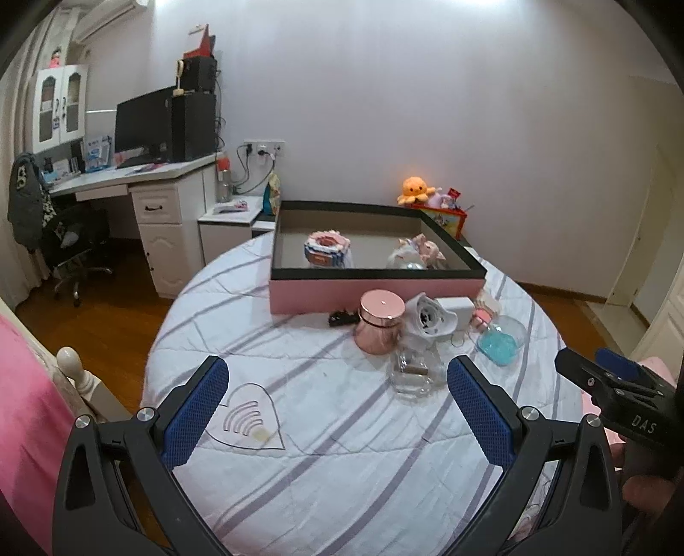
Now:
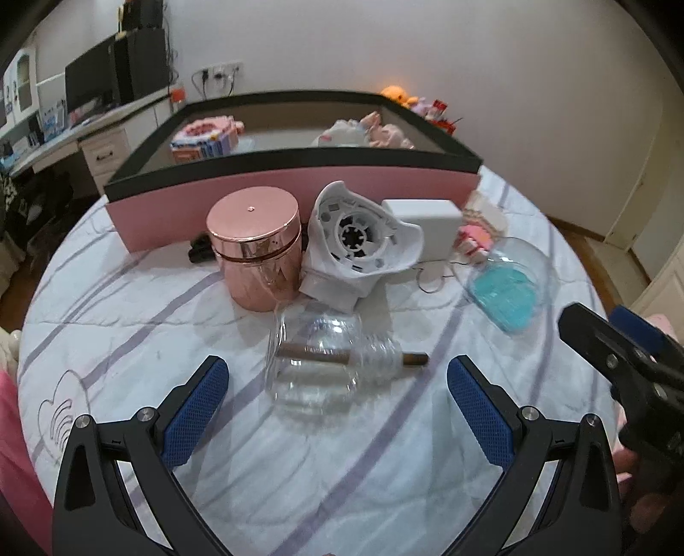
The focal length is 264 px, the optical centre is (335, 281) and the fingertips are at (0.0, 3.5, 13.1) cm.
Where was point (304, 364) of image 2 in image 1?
[407, 376]
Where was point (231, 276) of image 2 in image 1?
[365, 335]
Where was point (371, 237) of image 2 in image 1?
[430, 318]
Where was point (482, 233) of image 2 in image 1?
[485, 314]
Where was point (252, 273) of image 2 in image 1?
[378, 334]
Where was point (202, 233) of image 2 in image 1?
[338, 310]
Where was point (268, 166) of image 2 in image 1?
[379, 277]
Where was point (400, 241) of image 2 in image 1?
[445, 320]
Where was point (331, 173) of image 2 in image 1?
[409, 282]
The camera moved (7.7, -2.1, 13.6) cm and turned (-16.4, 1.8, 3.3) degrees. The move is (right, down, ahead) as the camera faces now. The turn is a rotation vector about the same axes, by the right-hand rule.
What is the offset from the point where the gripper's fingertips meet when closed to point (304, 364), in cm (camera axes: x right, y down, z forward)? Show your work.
Match in image 1: (407, 376)
Lens distortion: too large to triangulate
Depth ≈ 11.3 cm
Right of the camera ≈ -1.4 cm
Down from the camera ≈ 3.7 cm
From the fingertips = (right, down, depth) - fingertips = (-1.4, 3.7, 11.3) - (0.0, 3.5, 13.1) = (-1.4, 0.2, -1.8) cm
Would closing now pinch that exact spot? yes
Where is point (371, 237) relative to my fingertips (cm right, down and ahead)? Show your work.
Match in image 1: (430, 318)
Lens distortion: too large to triangulate
Depth ≈ 13.8 cm
Right of the camera = (x - centre x) * depth / focal length = (371 - 335) * 13.8 / 264 = 1.9 cm
Down from the camera = (y - centre y) * depth / focal length = (237 - 281) * 13.8 / 264 = -2.3 cm
From the fingertips = (right, down, depth) - fingertips = (1.9, -2.3, 13.8) - (0.0, 3.5, 13.1) = (1.9, -5.8, 0.7) cm
Would closing now pinch that exact spot? no
